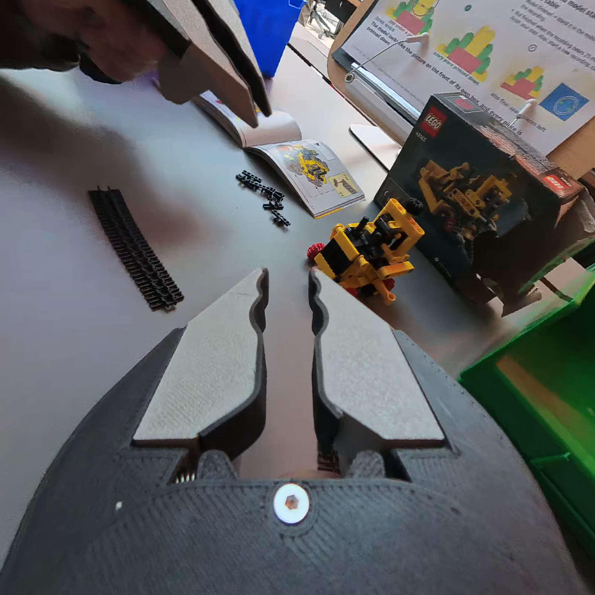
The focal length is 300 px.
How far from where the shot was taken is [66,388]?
0.458ft

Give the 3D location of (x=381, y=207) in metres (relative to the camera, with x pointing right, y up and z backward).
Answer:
(0.101, 0.109, -0.361)

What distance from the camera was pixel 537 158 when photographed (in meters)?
0.244

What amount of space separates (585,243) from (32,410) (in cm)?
36.1

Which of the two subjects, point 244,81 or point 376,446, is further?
point 244,81

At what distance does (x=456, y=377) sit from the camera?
0.244 m

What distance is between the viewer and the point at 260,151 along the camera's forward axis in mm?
311

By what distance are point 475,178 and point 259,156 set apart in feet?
0.710

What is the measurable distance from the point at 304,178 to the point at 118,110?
0.626ft

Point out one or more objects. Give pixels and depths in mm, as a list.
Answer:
- poster board (491, 22): 326 mm
- blue bin (258, 10): 390 mm

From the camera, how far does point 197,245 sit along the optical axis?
0.729ft

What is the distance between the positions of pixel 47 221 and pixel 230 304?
0.166m

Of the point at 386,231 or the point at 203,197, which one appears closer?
the point at 386,231

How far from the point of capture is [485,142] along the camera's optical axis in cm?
25.0

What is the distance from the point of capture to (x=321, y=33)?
3.614 m

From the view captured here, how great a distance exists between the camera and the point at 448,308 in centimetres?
29.7

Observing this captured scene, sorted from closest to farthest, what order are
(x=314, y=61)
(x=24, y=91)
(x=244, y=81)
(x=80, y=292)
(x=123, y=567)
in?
(x=123, y=567) < (x=80, y=292) < (x=244, y=81) < (x=24, y=91) < (x=314, y=61)

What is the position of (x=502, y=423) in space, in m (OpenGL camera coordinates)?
(0.132, -0.081, -0.194)
